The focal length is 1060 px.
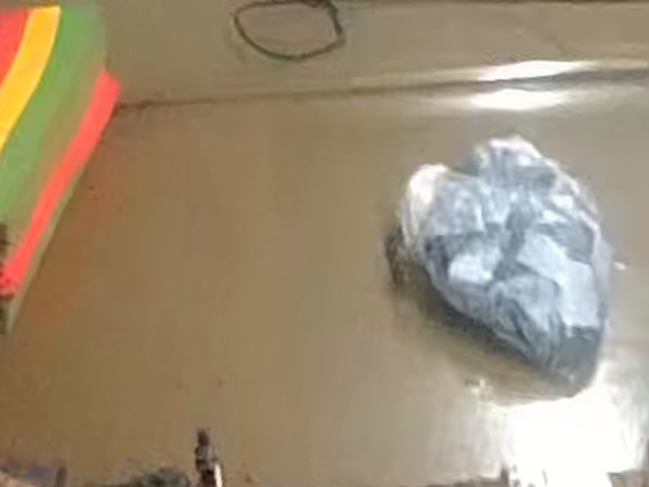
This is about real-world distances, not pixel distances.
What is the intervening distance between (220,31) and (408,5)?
0.217 metres

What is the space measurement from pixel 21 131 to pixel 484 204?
1.081ft

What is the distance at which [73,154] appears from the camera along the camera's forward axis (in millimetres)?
820

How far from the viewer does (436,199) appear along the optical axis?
2.344 feet

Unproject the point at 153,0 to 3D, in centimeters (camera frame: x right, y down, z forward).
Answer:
(-17.9, -25.4, 109.3)

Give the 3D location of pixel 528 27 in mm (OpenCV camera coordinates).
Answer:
(218, -233, 1170)

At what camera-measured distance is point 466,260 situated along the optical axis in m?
0.688

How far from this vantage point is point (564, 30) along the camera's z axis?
1.198 metres

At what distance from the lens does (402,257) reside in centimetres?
73.1

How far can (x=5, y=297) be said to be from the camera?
0.683m

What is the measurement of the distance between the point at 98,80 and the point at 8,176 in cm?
19.1

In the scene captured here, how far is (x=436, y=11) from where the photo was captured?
1.142 meters

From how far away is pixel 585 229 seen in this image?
0.677m

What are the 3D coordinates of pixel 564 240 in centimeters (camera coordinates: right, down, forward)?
(14.5, -0.2, 66.8)

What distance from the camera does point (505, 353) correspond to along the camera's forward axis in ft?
2.215

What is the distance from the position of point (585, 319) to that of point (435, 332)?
94mm
